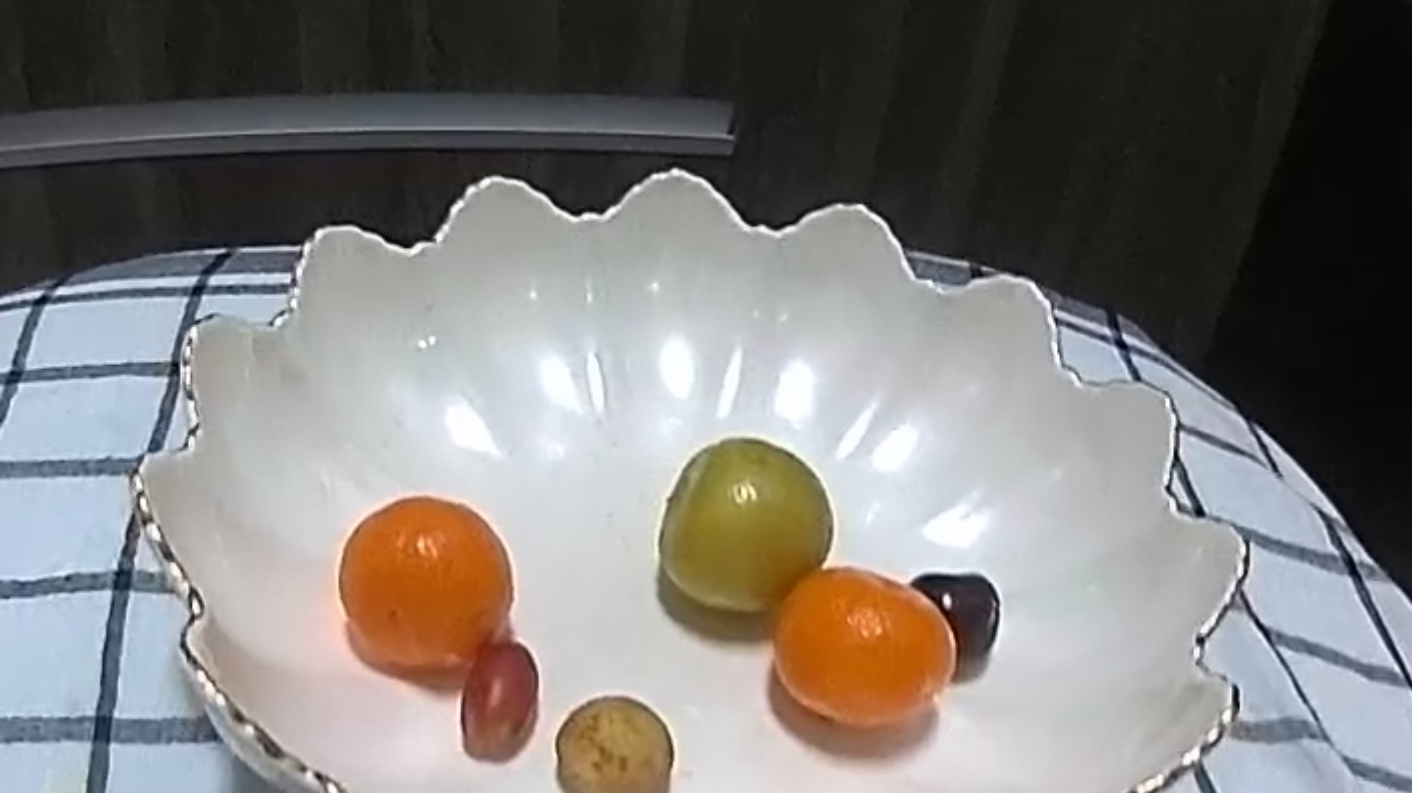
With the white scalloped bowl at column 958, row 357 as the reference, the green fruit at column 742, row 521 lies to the left in the picture.
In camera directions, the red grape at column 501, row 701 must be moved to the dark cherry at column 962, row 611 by 12.3 cm to the right, 2.1 cm up and 2.2 cm forward.
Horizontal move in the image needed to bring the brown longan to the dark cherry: right.
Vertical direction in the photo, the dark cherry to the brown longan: down.
